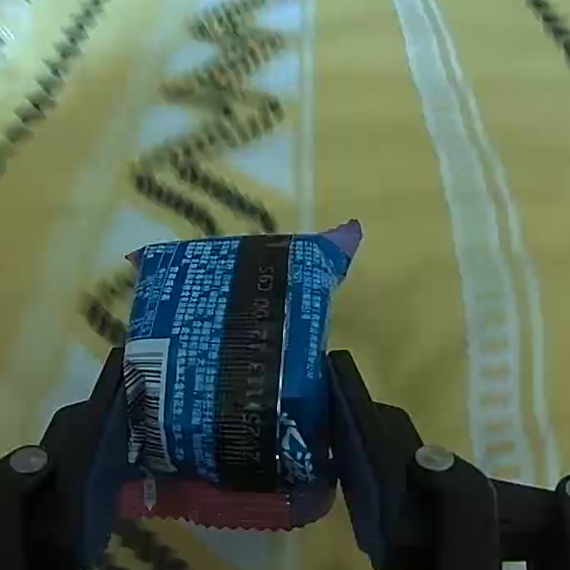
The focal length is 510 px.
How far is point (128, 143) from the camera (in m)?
0.25
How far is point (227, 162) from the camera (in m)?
0.22
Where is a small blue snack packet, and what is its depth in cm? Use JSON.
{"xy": [225, 334], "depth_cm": 10.3}
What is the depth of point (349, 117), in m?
0.22
